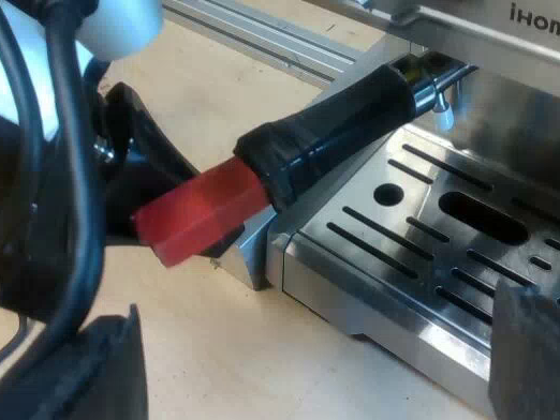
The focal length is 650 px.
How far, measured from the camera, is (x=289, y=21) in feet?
1.97

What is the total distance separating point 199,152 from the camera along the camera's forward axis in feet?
1.79

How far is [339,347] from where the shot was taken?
40.9 centimetres

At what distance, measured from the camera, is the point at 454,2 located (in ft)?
0.68

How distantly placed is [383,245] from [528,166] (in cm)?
10.0

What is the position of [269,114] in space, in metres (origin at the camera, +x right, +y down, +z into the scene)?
(-0.009, -0.082, 0.561)

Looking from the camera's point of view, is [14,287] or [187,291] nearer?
[14,287]

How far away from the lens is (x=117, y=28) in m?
0.21

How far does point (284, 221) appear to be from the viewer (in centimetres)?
41.1

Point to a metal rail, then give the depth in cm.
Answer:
(263,24), 60.7 cm

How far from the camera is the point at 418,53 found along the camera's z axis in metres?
0.40

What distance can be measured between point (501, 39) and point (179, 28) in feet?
1.67

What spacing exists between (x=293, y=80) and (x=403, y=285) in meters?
0.28

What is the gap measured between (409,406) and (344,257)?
0.308 ft

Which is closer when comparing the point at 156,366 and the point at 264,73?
the point at 156,366

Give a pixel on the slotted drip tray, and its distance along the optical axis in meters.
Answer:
[413,238], 0.381 meters

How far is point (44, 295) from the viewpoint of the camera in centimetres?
19.6

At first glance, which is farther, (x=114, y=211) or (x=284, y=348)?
(x=284, y=348)

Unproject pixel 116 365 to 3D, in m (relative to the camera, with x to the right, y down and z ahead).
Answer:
(-0.023, 0.022, 0.094)
